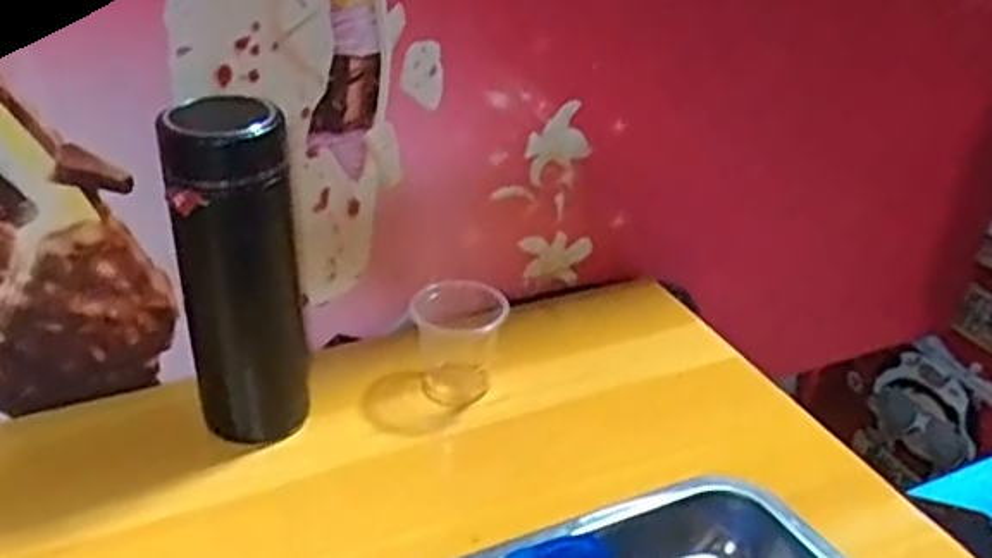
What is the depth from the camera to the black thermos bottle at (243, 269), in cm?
60.9
